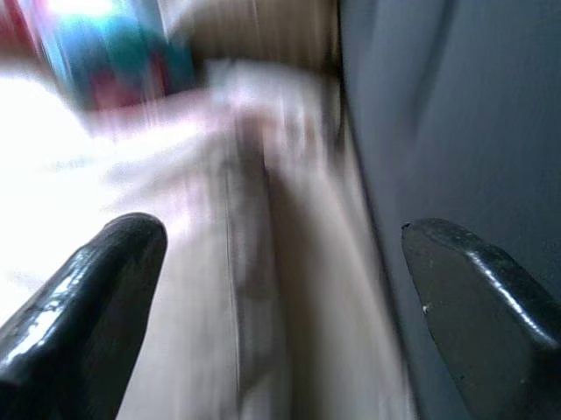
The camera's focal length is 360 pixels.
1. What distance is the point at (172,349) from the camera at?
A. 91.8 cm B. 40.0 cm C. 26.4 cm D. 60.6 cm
C
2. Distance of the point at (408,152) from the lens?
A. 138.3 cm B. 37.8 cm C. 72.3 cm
B
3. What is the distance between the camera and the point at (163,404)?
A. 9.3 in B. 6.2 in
A
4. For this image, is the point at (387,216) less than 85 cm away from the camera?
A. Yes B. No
A
